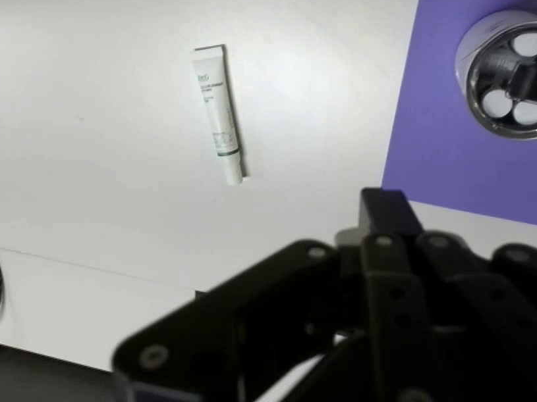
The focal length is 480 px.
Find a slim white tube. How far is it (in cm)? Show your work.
Position in the image: (208, 57)
Edges: (206, 47), (228, 184)
Apparent size = sqrt((228 - 206)^2 + (184 - 47)^2) = 139 px
Actual size ≈ 14.3 cm
Distance from the camera = focal length * actual size / apparent size = 480 * 14.3 / 139 = 49.4 cm
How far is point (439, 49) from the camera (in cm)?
43.8
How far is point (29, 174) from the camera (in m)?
0.60
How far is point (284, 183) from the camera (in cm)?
52.5
